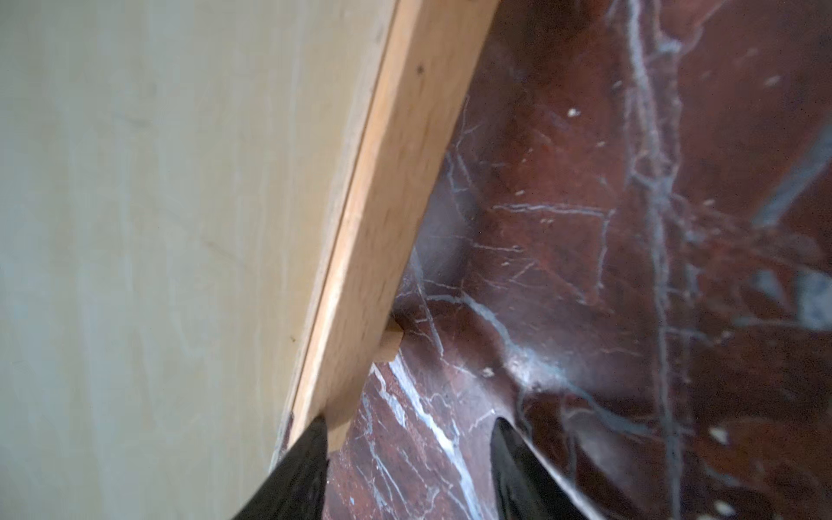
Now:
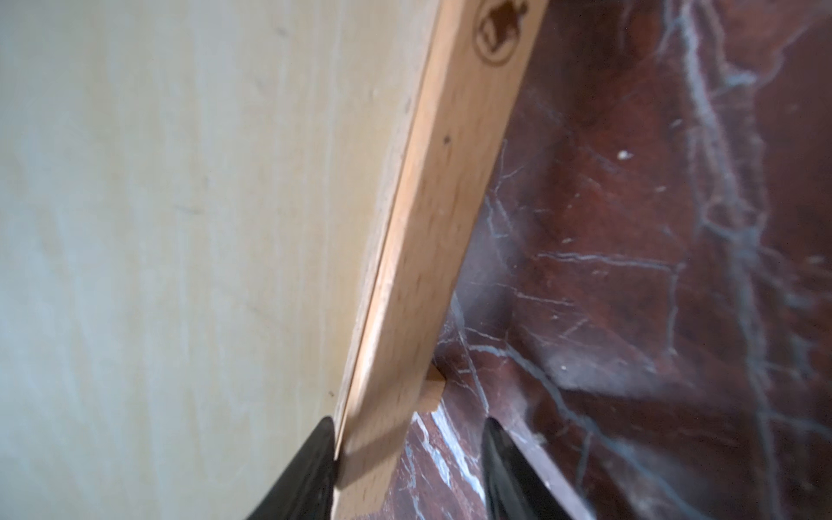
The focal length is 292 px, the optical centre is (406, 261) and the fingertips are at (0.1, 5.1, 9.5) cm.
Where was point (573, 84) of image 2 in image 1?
[533, 43]
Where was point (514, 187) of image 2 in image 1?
[474, 143]
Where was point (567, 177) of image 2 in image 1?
[522, 132]
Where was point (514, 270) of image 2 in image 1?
[471, 222]
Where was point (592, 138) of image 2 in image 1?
[546, 96]
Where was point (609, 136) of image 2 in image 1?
[561, 95]
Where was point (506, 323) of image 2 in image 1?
[462, 272]
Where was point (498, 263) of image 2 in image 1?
[456, 216]
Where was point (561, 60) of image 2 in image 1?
[523, 18]
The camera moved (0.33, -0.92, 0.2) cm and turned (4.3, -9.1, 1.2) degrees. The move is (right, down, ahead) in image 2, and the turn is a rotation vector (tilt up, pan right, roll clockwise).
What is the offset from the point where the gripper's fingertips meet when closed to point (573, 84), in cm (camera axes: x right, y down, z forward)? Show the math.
In image 1: (533, 43)
Lens distortion: small
With the camera's turn undone = (533, 43) rotated by (-4.3, 9.1, -1.2) degrees = (579, 56)
Shift in y = 56 − 84 = -28 px
Pixels from centre = 56 − 261 = -205 px
Depth = (focal length × move down − pixels from centre × move ahead) ÷ shift = (292 × (-0.92) − (-205) × 0.2) ÷ (-28) = (-268.64 − (-41)) ÷ (-28) = -227.64 ÷ (-28) = 8.1 cm
Right of the camera ≈ 4.7 cm
Down from the camera ≈ -4.6 cm
From the fingertips = (right, down, depth) − fingertips = (4.7, -4.6, 8.1) − (0.1, 5.1, 9.5) = (4.6, -9.7, -1.4) cm
Between the fingers? no
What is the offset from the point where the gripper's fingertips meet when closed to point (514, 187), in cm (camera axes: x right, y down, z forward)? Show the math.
In image 1: (474, 143)
Lens distortion: small
With the camera's turn undone = (474, 143) rotated by (-4.3, 9.1, -1.2) degrees = (520, 161)
Shift in y = 161 − 187 = -26 px
Pixels from centre = 161 − 261 = -100 px
Depth = (focal length × move down − pixels from centre × move ahead) ÷ shift = (292 × (-0.92) − (-100) × 0.2) ÷ (-26) = (-268.64 − (-20)) ÷ (-26) = -248.64 ÷ (-26) = 9.6 cm
Right of the camera = (x − centre x) × depth ÷ focal length = (514 − 406) × 9.6 ÷ 292 = 3.6 cm
Down from the camera = (y − centre y) × depth ÷ focal length = (187 − 261) × 9.6 ÷ 292 = -2.4 cm
From the fingertips = (right, down, depth) − fingertips = (3.6, -2.4, 9.6) − (0.1, 5.1, 9.5) = (3.5, -7.5, 0.1) cm
Between the fingers? no
